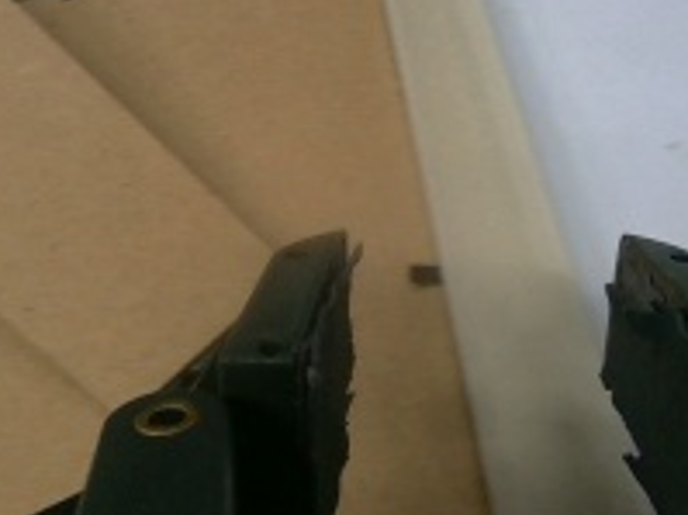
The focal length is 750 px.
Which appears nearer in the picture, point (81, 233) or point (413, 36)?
point (81, 233)

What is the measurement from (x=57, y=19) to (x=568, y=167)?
0.520 feet

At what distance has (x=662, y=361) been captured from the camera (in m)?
0.083

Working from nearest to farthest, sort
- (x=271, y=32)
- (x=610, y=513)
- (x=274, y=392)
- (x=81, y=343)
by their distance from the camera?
(x=274, y=392) < (x=610, y=513) < (x=81, y=343) < (x=271, y=32)

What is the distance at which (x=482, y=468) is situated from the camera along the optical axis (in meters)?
0.126

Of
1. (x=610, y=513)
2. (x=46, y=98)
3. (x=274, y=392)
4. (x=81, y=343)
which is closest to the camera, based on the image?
(x=274, y=392)

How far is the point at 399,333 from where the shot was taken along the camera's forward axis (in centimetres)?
15.4

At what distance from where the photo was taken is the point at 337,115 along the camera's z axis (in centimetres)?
19.1

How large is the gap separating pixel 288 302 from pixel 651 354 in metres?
0.043

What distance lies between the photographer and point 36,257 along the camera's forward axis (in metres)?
0.159

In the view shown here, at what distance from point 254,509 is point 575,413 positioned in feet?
0.228

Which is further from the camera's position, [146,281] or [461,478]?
[146,281]

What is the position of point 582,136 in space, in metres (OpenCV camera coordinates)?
(0.058, -0.029, 0.178)

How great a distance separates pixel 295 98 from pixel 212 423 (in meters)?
0.138

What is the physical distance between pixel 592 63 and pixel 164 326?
0.125m

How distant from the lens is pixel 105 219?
164 mm

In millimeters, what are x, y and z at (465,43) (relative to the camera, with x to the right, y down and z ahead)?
(31, -55, 190)

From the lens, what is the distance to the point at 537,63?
0.195 m

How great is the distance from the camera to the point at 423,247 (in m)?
0.166

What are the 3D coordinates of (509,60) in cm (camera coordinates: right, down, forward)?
(4.5, -5.3, 19.8)

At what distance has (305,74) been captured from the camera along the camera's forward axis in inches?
7.88

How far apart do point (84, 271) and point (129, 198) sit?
0.019 m

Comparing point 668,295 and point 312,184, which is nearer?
point 668,295
